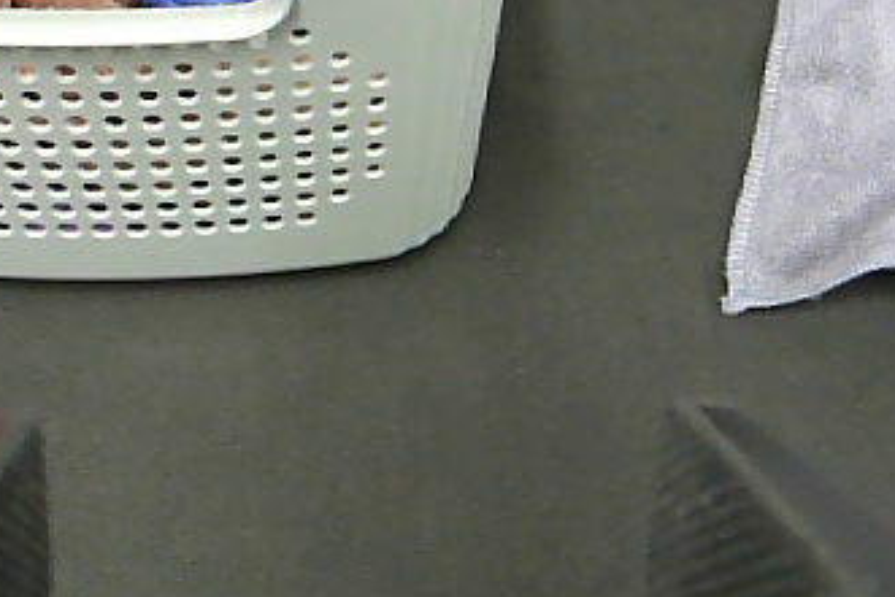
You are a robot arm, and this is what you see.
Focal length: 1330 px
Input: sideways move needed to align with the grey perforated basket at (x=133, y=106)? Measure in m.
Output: 0.052 meters left.
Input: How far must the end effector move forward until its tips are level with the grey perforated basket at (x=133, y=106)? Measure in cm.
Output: 23.2 centimeters.
